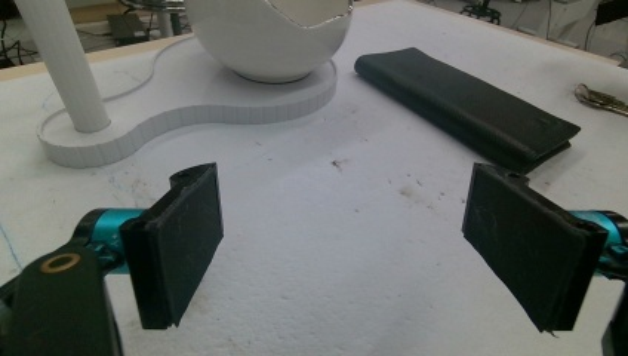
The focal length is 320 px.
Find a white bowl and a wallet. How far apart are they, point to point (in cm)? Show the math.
White bowl: at (271, 39), depth: about 22.8 cm
Wallet: at (517, 135), depth: about 24.3 cm
Gap in the image plane: about 19.6 cm
Depth gap = 24.3 - 22.8 = 1.5 cm
Total distance = sqrt(gap in the image plane^2 + depth gap^2) = sqrt(19.6^2 + 1.5^2) = 19.7 cm
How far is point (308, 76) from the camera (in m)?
0.299
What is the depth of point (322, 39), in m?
0.243
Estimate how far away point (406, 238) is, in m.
0.184
